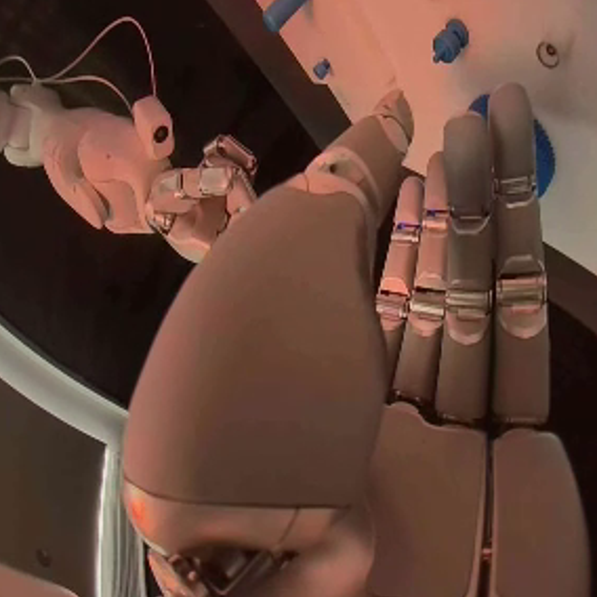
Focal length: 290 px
Quick one: depth of the spot at 442,36?
[A] 14.8 centimeters
[B] 6.9 centimeters
[C] 21.7 centimeters
[D] 10.1 centimeters
Answer: [D] 10.1 centimeters
Guess how far the blue disc at 543,156 is from the lens.
[A] 9.9 centimeters
[B] 17.4 centimeters
Answer: [A] 9.9 centimeters
Depth of the spot at 135,22 from the viewer?
[A] 63.5 centimeters
[B] 132.6 centimeters
Answer: [A] 63.5 centimeters
What is the depth value of the spot at 347,89?
[A] 14.0 centimeters
[B] 24.5 centimeters
Answer: [B] 24.5 centimeters
